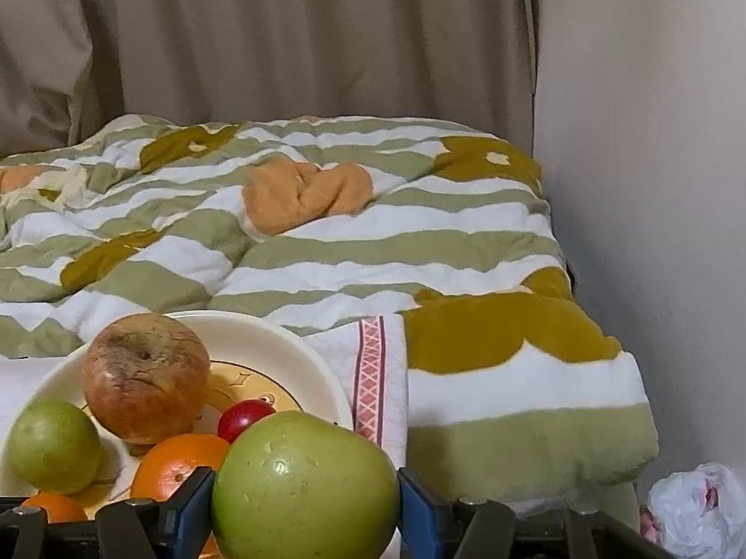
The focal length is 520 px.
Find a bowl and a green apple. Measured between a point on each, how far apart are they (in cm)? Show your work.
Bowl: pixel (258, 359), depth ≈ 30.9 cm
Green apple: pixel (303, 502), depth ≈ 11.2 cm
Offset in the image plane ≈ 4.1 cm
Depth offset = 30.9 − 11.2 = 19.7 cm
Straight-line distance = √(offset in the image plane² + depth offset²) = √(4.1² + 19.7²) = 20.1 cm
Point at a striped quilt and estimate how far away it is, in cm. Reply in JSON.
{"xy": [312, 225], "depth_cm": 80.3}
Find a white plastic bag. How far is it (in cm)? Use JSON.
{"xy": [701, 508], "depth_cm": 44.2}
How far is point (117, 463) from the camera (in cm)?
27.8
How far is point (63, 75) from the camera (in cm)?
107.4
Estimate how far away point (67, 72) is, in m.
1.068
